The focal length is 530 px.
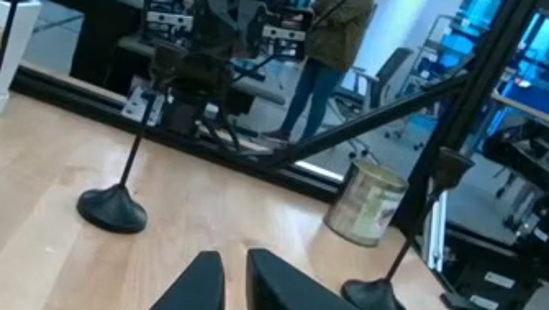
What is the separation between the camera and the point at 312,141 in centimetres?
79.5

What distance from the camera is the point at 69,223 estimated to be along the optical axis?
447 millimetres

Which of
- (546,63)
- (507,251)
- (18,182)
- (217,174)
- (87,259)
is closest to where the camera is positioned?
(87,259)

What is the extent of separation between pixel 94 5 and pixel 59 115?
16.69 inches

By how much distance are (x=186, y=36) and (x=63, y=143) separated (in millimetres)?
194

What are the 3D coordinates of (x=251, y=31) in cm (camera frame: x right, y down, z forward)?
(-2.6, -12.8, 56.3)

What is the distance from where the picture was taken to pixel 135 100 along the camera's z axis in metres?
0.803

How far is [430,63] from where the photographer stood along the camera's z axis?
14.631ft

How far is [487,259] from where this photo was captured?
864mm

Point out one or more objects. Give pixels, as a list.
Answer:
- person [336,18]

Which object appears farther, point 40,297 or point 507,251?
point 507,251

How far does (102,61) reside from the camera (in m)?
1.069

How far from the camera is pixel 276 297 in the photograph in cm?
8.2

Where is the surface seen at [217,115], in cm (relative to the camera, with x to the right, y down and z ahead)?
(-9.0, -6.0, 81.7)

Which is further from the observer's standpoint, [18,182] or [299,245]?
[299,245]

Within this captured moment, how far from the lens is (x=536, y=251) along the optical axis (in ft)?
2.929

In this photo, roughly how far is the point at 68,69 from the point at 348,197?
2.264ft

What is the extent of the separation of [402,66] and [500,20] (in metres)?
3.850
